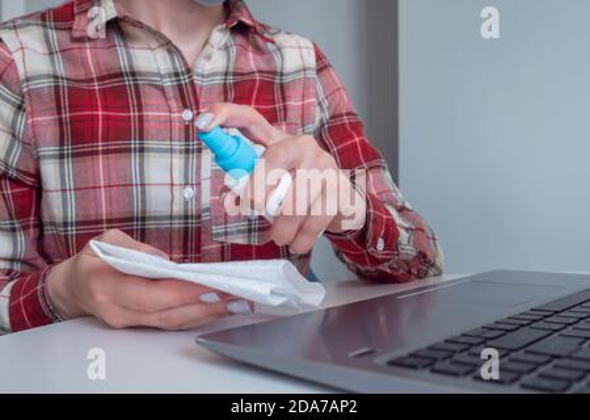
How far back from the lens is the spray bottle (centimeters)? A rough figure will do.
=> 70 centimeters or so.
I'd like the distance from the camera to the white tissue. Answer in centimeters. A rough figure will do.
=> Around 68 centimeters.
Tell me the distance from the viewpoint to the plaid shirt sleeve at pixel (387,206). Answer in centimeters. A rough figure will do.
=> 103 centimeters.
